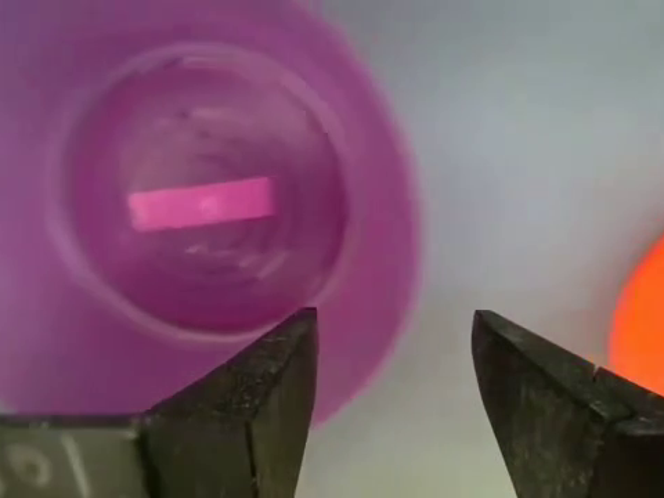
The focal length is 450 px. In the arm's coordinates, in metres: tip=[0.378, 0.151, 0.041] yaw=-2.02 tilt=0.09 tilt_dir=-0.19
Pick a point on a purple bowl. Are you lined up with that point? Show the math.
Purple bowl: pixel (371, 208)
Spot straight below the gripper: (386, 273)
Gap right in the image: about -0.005 m
Gap up in the image: about 0.022 m
Image right, in the arm's axes = (cos(yaw), sin(yaw)) = (cos(-2.02), sin(-2.02)) = (-0.434, -0.901)
Image up, in the arm's axes = (-sin(yaw), cos(yaw)) = (0.901, -0.434)
Move = gap right * image right + gap up * image up = -0.005 * (-0.434, -0.901) + 0.022 * (0.901, -0.434) = (0.022, -0.005) m
Target = tip + move = (0.378, 0.151) + (0.022, -0.005) = (0.400, 0.146) m
Length of the move = sqrt(0.022^2 + (-0.005)^2) = 0.023 m
Lined up (within 0.02 m)? 0.023 >= 0.02, so no
